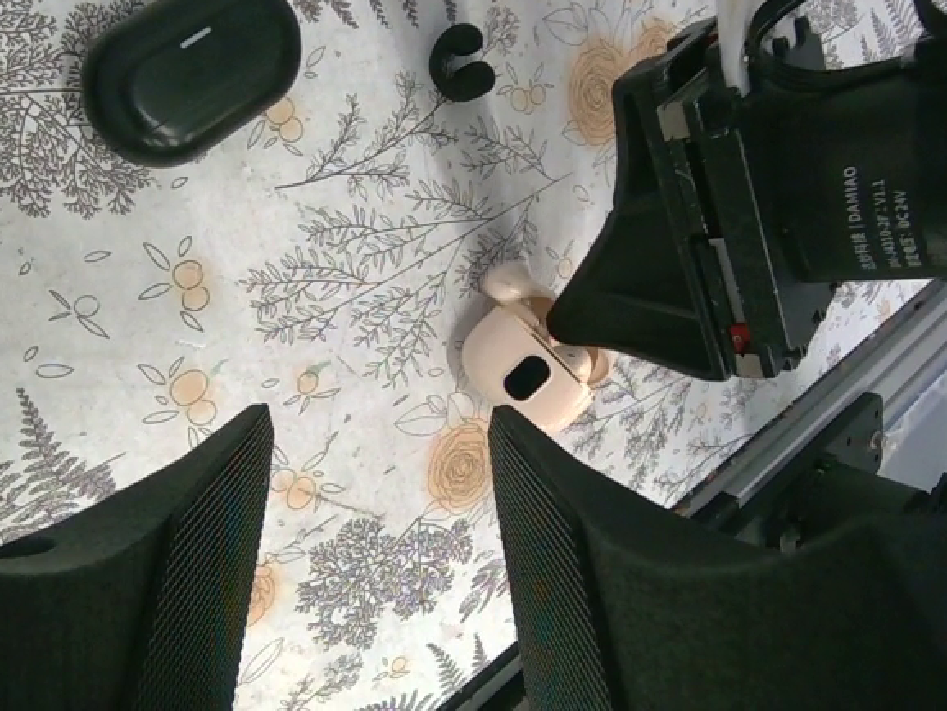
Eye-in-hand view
[INFO] end effector to the black earbud at 464,84 axial: 151 millimetres
[INFO] hand lateral shift for the black earbud at 464,84: Right 28 millimetres
[INFO] fingertips to the charging case at 189,67: 109 millimetres
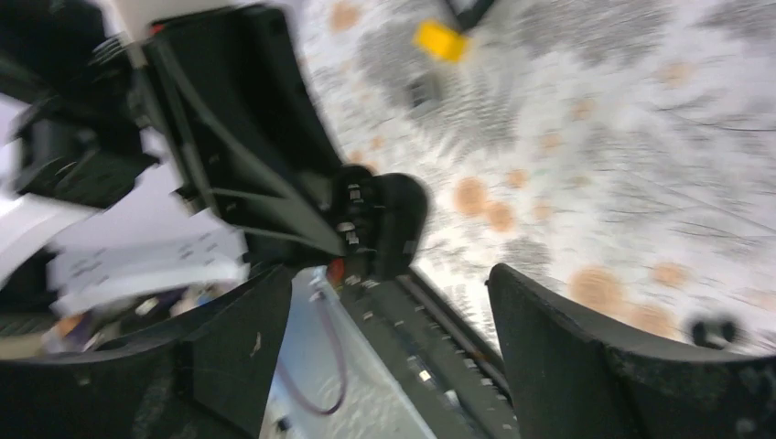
[INFO] end effector to the yellow block at 437,38 axial: 305 millimetres
[INFO] hand lateral shift for the yellow block at 437,38: Right 46 millimetres
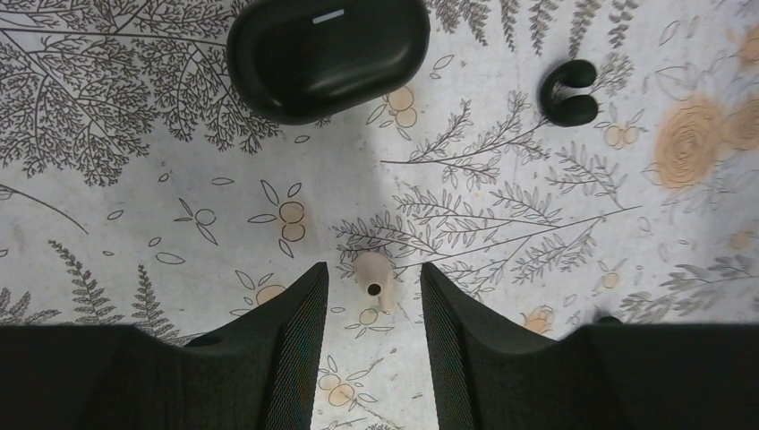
[INFO] end effector to the black case at 314,63 axial: 30 millimetres
[INFO] hand lateral shift for the black earbud at 570,112: Right 80 millimetres
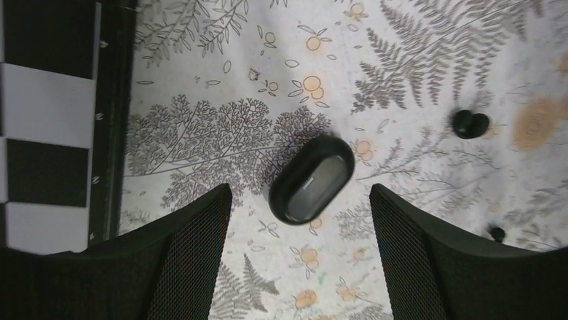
[INFO] end effector to the black charging case at 312,179 axial: 29 millimetres
[INFO] hand lateral shift for the black earbud at 471,123: Right 123 millimetres
